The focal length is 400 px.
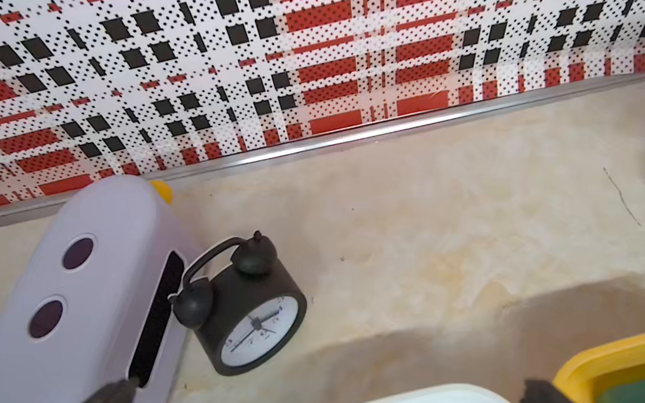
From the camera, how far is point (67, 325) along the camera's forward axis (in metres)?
0.284

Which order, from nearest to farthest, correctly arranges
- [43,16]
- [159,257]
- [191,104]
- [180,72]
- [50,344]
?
[50,344] → [159,257] → [43,16] → [180,72] → [191,104]

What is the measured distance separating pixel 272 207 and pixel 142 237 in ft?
0.520

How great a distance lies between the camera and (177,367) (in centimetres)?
37.1

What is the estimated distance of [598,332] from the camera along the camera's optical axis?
1.107ft

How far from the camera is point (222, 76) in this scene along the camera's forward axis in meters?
0.447

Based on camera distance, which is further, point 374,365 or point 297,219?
point 297,219

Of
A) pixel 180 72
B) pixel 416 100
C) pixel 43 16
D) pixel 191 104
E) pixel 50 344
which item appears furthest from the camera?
pixel 416 100

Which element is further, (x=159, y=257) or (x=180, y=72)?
(x=180, y=72)

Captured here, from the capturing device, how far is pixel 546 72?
19.96 inches

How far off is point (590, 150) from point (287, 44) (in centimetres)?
34.3

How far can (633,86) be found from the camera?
0.469 m

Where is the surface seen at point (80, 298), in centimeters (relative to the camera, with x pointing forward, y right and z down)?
(29.3, -17.3, 6.4)

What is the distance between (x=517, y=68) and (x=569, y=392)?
1.212 ft

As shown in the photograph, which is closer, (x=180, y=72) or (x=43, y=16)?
(x=43, y=16)

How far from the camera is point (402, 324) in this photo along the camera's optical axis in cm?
36.3

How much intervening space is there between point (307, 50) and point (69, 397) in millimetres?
354

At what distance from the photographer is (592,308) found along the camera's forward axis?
349 mm

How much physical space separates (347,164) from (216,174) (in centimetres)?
16.0

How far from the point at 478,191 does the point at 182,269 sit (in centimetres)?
30.3

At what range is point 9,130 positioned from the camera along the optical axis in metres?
0.456

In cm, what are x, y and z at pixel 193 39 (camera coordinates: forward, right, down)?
(40.5, -13.2, -15.6)

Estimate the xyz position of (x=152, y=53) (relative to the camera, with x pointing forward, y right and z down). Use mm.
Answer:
(409, -176, -144)
